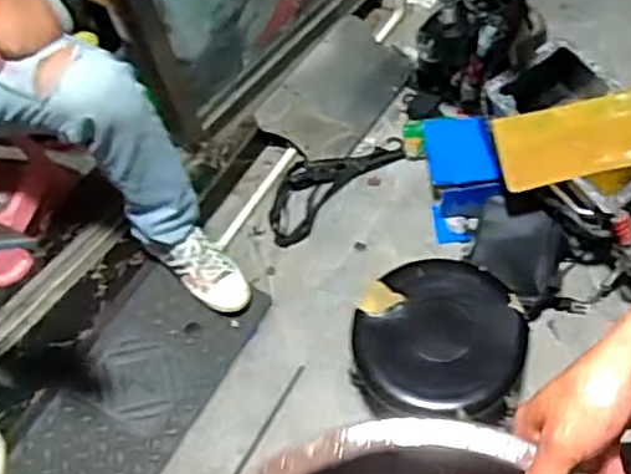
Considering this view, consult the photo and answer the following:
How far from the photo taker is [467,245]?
1504 mm

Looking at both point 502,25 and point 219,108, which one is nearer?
point 502,25

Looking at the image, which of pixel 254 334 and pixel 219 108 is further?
pixel 219 108

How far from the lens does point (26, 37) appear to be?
3.806 feet

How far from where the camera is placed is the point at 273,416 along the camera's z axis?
1402 mm

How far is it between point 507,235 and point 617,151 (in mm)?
274

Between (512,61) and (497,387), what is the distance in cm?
70.0

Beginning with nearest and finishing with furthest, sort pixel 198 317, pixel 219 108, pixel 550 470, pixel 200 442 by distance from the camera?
1. pixel 550 470
2. pixel 200 442
3. pixel 198 317
4. pixel 219 108

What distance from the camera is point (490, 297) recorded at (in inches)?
48.77

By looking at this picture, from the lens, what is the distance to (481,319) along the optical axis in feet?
4.002

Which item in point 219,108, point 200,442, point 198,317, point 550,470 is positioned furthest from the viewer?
point 219,108

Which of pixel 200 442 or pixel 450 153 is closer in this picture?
pixel 200 442

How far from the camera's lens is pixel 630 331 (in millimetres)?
424

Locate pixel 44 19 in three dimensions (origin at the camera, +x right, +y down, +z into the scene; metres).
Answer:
(-0.395, -0.316, 1.171)

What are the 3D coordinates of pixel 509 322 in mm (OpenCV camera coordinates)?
(345, 151, 1206)

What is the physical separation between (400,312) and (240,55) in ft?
2.873

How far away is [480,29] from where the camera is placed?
4.819 feet

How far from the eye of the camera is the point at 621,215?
1297 mm

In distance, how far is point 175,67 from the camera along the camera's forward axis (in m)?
1.706

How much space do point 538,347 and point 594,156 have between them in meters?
0.404

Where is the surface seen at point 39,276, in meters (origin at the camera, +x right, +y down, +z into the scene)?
(-0.566, 0.091, 1.566)

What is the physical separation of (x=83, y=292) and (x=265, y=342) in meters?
0.381

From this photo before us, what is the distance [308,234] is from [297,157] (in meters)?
0.209
